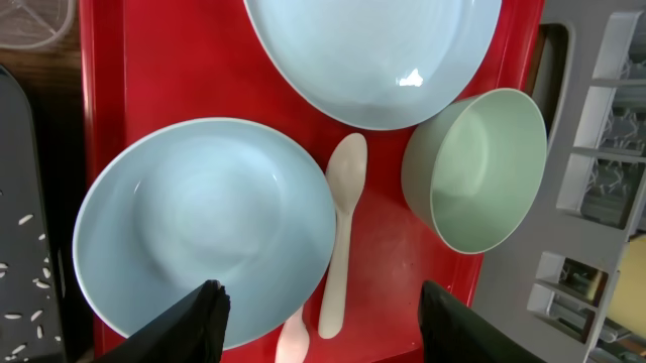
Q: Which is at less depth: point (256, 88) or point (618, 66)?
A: point (256, 88)
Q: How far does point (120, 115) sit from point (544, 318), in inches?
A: around 13.8 inches
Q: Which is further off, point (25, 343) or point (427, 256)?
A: point (427, 256)
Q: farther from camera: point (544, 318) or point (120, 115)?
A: point (544, 318)
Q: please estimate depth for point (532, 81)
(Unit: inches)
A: around 11.4 inches
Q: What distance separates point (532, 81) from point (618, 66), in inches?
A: around 2.4 inches
